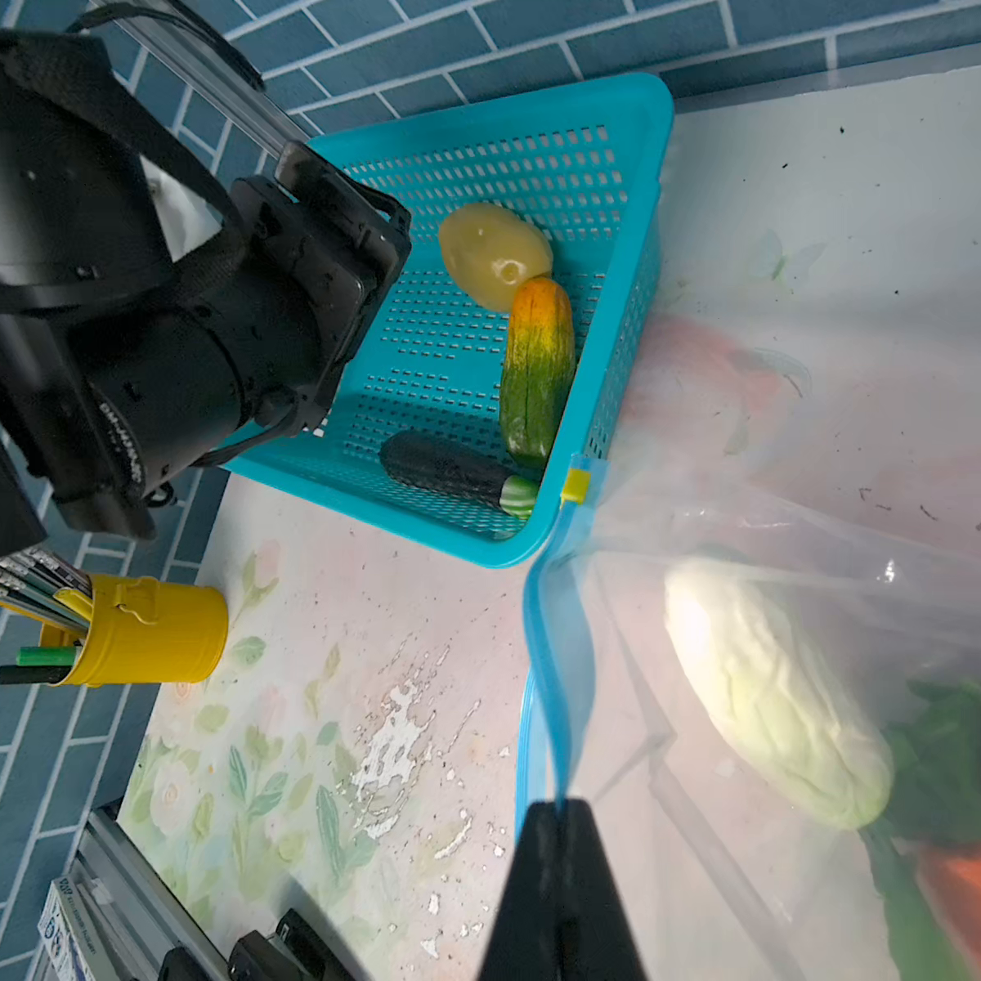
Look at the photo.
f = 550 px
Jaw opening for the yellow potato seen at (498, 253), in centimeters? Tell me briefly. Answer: Somewhere near 6.8 cm.
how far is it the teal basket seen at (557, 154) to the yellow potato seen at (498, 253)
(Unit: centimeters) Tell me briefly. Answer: Somewhere around 7.0 cm.
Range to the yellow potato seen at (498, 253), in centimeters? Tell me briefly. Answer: Approximately 37.0 cm.
